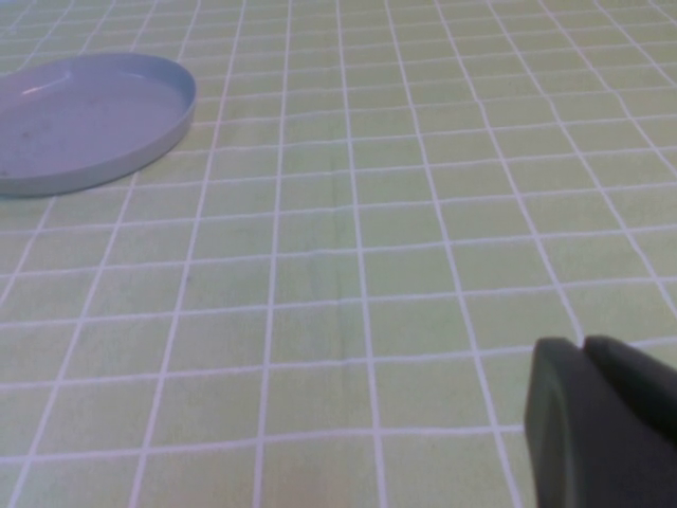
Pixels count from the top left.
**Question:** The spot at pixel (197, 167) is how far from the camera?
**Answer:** 0.450 metres

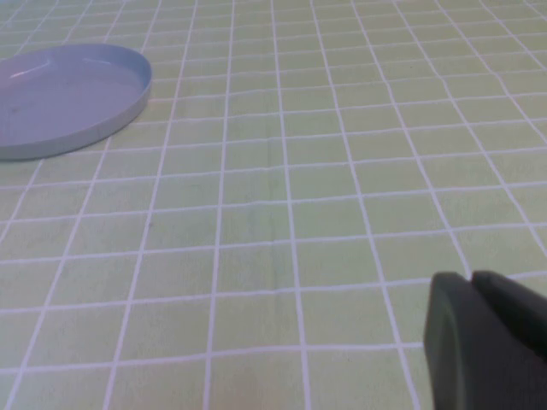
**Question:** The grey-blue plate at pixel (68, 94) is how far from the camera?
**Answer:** 0.518 metres

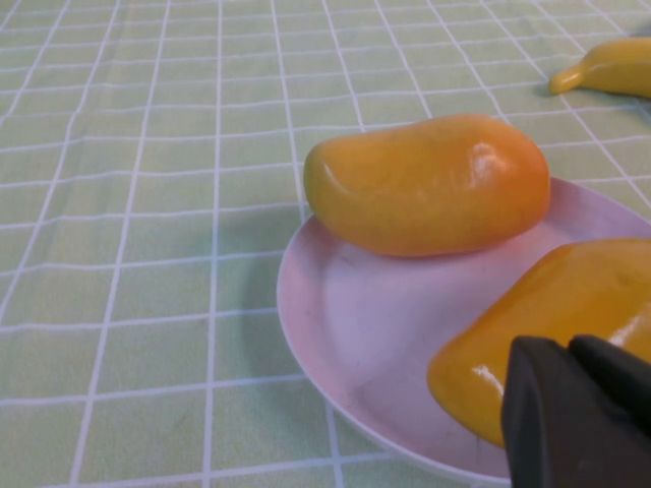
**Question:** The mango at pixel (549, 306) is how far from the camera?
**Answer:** 0.211 metres

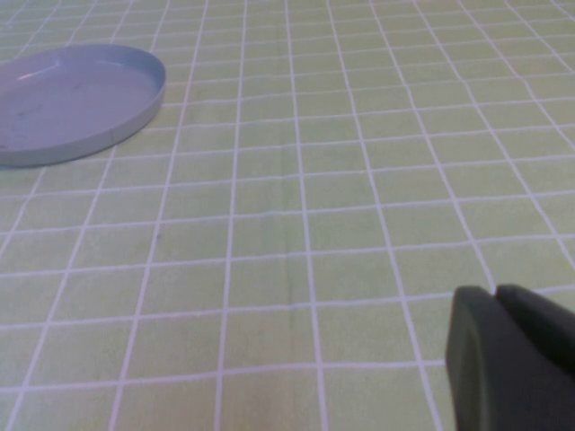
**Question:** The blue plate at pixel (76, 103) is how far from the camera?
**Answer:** 0.510 metres

